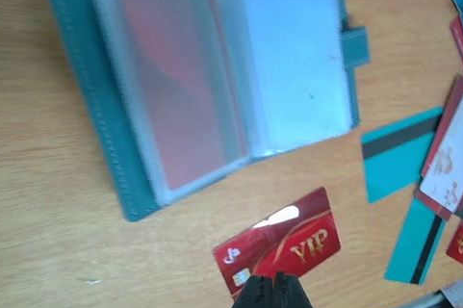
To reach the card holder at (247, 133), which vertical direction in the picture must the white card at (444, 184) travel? up
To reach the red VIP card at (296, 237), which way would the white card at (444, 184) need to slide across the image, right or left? left
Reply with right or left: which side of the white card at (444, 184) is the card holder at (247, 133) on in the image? left
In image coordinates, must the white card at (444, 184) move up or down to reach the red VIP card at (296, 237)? down
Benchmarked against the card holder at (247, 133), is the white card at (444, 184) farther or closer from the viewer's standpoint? farther
